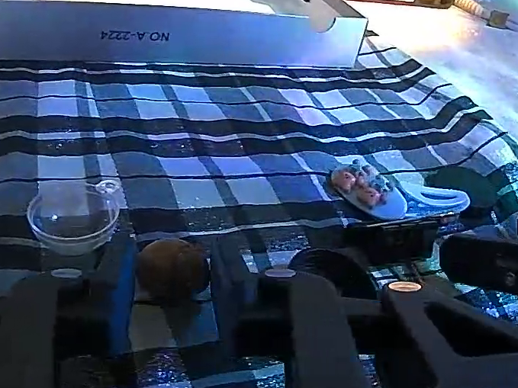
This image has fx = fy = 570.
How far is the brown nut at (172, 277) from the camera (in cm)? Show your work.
Physical span ≈ 2.1 cm
Edge pixels: (170, 238), (174, 304)
Span in the image = sqrt((174 - 170)^2 + (304 - 238)^2) = 66 px
Depth = focal length * physical span / span in the image = 570 * 2.1 / 66 = 18.1 cm
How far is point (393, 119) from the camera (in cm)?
30.2
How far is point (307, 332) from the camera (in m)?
0.080
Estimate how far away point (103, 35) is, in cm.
29.4
